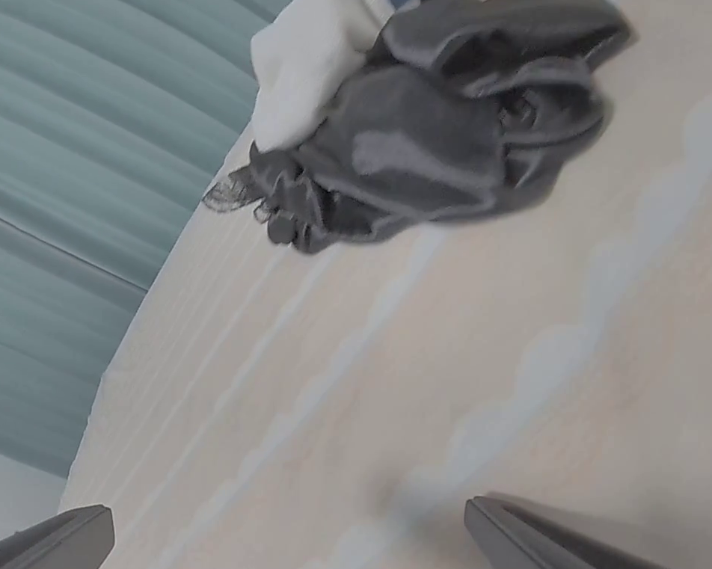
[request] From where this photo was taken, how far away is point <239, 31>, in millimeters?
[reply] 1233 millimeters.
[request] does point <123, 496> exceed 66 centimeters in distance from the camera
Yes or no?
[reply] No.
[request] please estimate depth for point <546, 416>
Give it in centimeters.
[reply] 9.5 centimeters.
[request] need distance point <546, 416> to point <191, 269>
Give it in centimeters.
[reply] 65.0 centimeters.
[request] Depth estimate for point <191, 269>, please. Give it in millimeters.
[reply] 646 millimeters.
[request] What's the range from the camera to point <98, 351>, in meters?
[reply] 1.605 meters.
